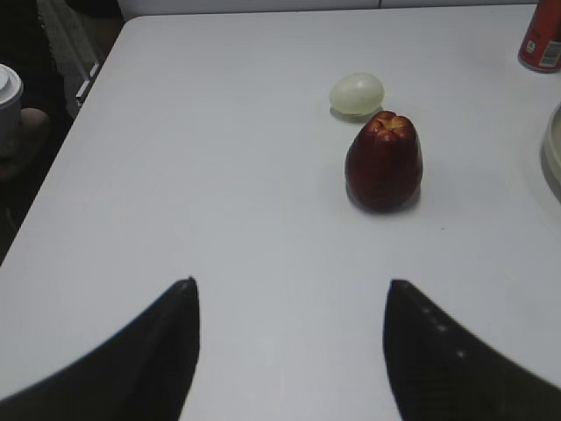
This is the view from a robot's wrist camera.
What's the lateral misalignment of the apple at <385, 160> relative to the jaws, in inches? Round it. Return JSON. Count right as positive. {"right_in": 3}
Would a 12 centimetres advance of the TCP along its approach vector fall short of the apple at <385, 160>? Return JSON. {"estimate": true}
